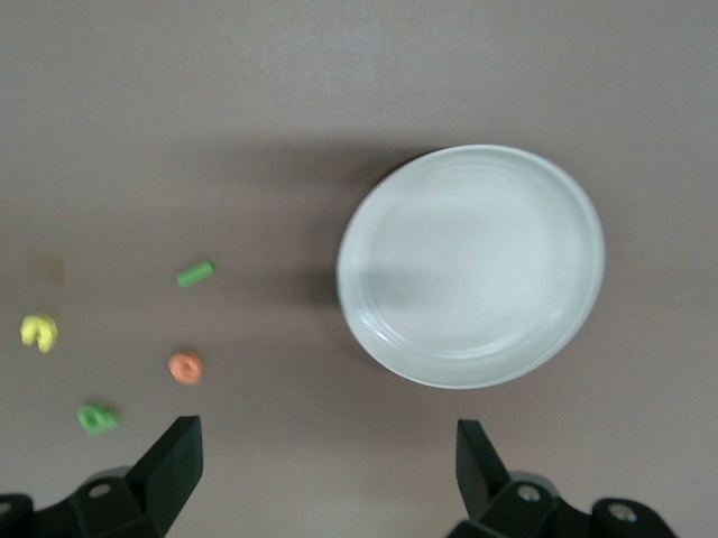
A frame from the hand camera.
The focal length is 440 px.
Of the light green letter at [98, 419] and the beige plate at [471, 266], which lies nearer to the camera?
The beige plate
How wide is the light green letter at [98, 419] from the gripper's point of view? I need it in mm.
About 36 mm
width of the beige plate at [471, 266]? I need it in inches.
About 7.9 in
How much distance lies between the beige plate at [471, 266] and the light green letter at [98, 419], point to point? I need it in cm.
About 36.7 cm
